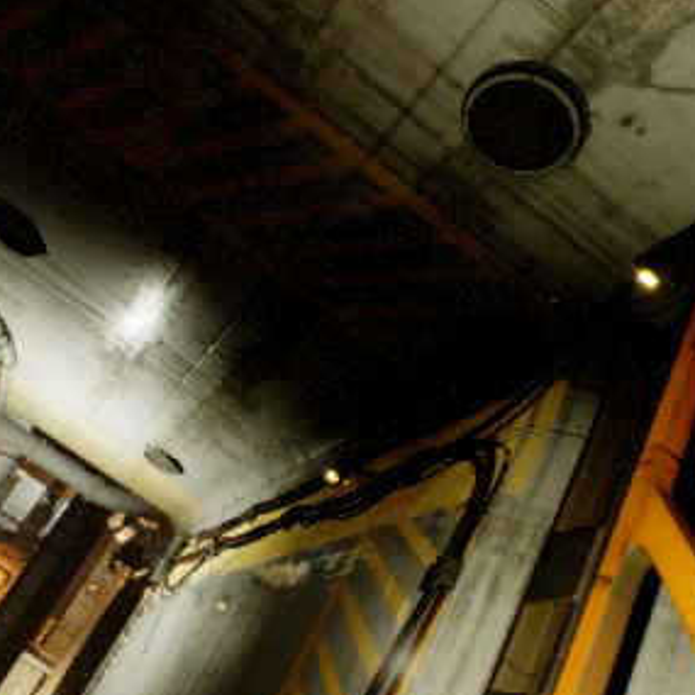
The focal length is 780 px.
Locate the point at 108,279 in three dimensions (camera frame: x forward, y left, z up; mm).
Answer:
(9733, 3054, 834)

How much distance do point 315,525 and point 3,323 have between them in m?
6.79

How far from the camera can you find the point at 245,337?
30.7ft

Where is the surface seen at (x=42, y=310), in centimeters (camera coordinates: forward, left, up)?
(1133, 459, 52)

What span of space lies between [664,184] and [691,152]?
0.28 meters

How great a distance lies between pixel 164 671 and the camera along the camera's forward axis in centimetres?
1033

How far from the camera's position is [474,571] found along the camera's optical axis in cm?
542

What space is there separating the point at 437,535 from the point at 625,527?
199cm

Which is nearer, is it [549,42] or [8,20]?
[549,42]

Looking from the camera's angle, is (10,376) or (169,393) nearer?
(169,393)

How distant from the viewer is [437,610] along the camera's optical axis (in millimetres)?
5371

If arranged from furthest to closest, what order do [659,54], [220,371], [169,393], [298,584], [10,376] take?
1. [10,376]
2. [169,393]
3. [220,371]
4. [298,584]
5. [659,54]

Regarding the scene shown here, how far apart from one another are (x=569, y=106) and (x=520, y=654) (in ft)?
11.1

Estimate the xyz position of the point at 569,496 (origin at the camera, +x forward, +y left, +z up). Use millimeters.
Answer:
(4993, -1347, -952)

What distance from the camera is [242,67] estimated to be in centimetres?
630

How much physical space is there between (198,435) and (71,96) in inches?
244

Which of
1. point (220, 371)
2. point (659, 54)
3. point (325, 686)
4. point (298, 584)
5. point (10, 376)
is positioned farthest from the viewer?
point (10, 376)

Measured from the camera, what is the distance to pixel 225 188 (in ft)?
24.5

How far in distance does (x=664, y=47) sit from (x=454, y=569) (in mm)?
3422

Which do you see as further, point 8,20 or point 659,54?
point 8,20

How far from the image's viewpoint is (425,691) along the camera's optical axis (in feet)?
16.1

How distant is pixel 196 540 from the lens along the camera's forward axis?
1438 cm

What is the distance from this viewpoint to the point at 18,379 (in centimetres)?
1416
